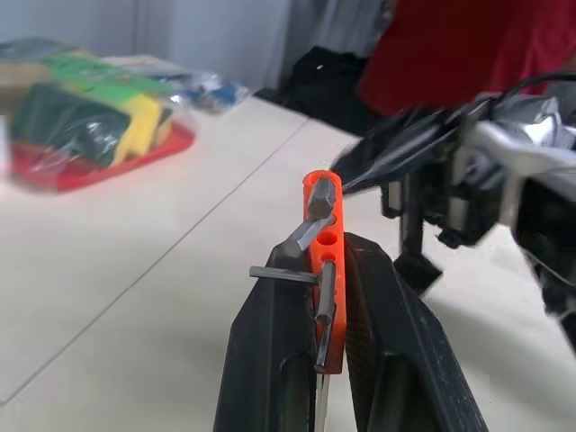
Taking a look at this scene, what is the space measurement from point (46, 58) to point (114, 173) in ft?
0.503

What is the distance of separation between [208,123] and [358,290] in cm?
50.6

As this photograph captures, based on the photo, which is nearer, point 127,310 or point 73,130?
point 127,310

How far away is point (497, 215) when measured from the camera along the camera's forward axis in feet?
0.556

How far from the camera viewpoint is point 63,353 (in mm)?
198

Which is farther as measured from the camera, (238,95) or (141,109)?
(238,95)

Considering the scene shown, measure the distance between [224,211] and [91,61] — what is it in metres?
0.249

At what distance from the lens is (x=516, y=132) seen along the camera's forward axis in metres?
0.162

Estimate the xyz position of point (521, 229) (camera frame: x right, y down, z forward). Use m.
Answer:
(0.107, 0.005, 0.162)

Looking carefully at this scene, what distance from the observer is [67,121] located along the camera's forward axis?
0.302 meters

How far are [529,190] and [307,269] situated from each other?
127 mm

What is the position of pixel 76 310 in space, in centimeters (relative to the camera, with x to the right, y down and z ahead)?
(-13.2, 5.7, 22.1)

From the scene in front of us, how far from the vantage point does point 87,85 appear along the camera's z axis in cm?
35.1

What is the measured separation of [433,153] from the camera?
155 mm

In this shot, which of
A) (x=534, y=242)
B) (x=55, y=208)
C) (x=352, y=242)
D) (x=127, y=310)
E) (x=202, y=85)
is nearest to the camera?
(x=352, y=242)

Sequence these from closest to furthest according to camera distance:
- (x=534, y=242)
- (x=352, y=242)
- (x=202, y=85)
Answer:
(x=352, y=242) < (x=534, y=242) < (x=202, y=85)

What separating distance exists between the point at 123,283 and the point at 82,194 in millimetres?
115

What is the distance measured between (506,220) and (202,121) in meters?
0.461

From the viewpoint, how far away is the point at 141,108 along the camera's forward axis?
1.184ft

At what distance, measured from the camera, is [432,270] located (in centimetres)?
19.0

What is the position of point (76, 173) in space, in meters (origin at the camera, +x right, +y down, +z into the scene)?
(-0.184, -0.041, 0.308)

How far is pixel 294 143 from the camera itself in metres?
0.571

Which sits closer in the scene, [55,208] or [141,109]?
[55,208]
